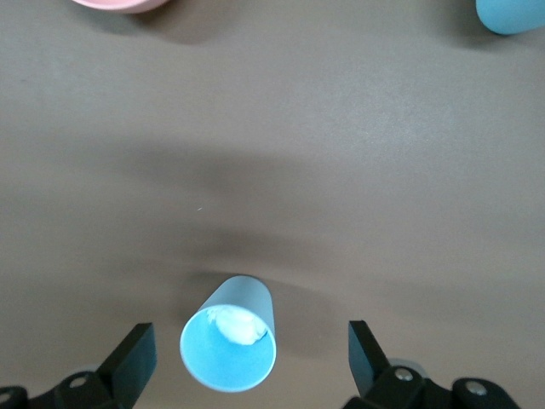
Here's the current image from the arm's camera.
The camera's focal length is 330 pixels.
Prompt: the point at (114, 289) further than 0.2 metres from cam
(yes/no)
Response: Yes

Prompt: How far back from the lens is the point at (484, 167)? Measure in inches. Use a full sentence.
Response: The point at (484, 167) sits 11.5 inches from the camera.

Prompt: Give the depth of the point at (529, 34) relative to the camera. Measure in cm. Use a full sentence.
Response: The point at (529, 34) has a depth from the camera of 26.8 centimetres.

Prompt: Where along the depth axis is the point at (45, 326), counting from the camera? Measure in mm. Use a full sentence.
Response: The distance from the camera to the point at (45, 326) is 365 millimetres.

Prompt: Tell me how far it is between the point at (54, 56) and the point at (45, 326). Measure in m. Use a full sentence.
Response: A straight line from the point at (54, 56) to the point at (45, 326) would be 0.286 metres long.

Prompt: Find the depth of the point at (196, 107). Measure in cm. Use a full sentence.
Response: The point at (196, 107) has a depth from the camera of 30.3 centimetres.

